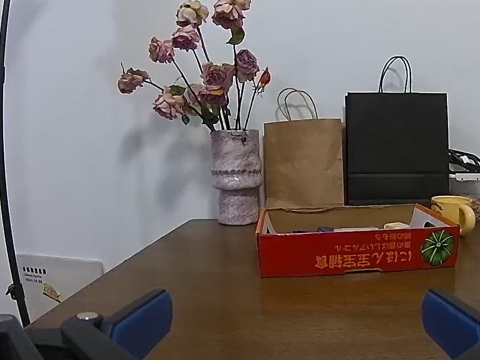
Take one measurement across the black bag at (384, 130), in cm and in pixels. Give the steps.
Physical size ≈ 25.5 cm
Edges: (345, 130), (448, 130)
Apparent size = 448 - 345 = 103 px
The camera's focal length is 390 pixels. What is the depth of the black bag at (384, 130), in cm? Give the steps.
Distance from the camera = focal length × physical size / apparent size = 390 × 25.5 / 103 = 96.6 cm
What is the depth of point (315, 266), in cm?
59.8
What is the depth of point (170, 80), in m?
1.058
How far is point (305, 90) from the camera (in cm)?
103.6
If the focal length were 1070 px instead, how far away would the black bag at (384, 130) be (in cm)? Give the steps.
Distance from the camera = focal length × physical size / apparent size = 1070 × 25.5 / 103 = 264.9 cm
